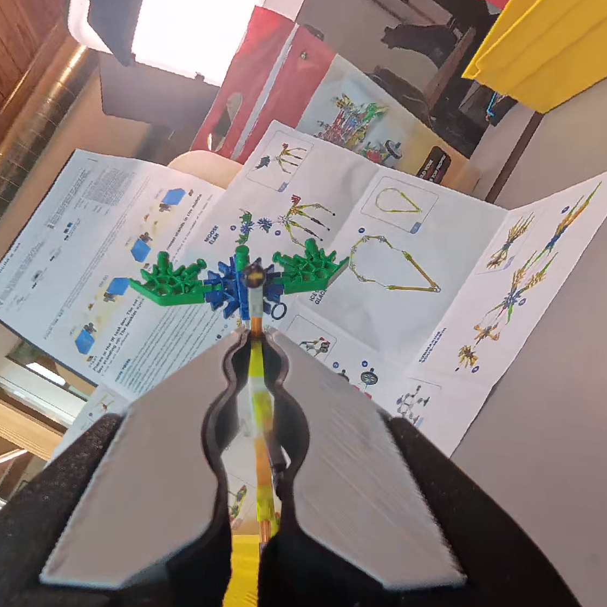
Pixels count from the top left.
extra camera distance the spot at pixel (x=354, y=162) compared to the spot at pixel (x=445, y=516): 47 cm
the spot at pixel (x=333, y=583) camera depth: 6 cm
the spot at pixel (x=510, y=476) vs the spot at pixel (x=20, y=598) depth delta: 20 cm
the spot at pixel (x=404, y=221) or the spot at pixel (x=34, y=556) in front: the spot at pixel (x=34, y=556)
Distance (the spot at pixel (x=404, y=221), the spot at pixel (x=354, y=162)): 10 cm
